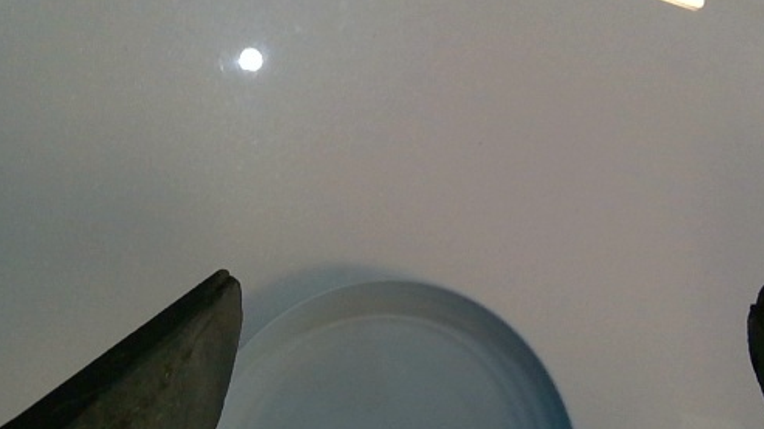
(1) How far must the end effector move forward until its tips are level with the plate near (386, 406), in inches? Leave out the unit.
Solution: 5.3
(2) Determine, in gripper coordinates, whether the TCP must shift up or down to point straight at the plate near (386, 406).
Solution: down
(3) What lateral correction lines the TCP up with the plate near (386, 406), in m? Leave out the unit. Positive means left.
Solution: 0.034
